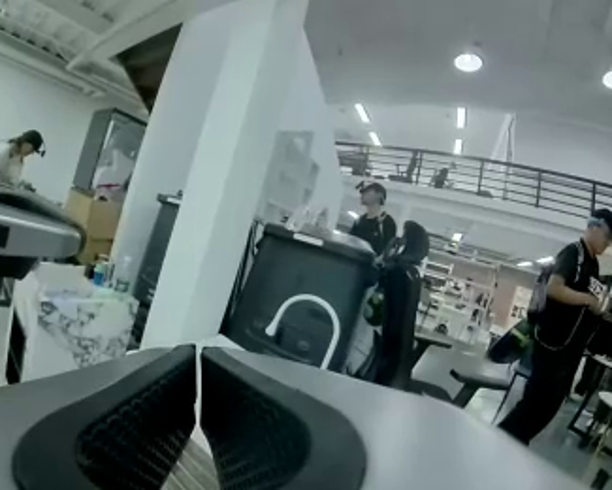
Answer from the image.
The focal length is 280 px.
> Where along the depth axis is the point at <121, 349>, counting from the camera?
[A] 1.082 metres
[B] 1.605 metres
A
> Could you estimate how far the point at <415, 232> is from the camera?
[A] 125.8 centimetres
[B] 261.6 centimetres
A
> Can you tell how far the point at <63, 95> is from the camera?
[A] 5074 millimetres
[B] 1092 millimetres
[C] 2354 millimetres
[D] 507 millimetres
C
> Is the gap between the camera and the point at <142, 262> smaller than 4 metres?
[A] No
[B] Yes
B
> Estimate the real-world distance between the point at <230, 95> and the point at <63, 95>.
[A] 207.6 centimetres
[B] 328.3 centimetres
B
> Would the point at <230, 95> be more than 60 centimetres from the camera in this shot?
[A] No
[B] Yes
B
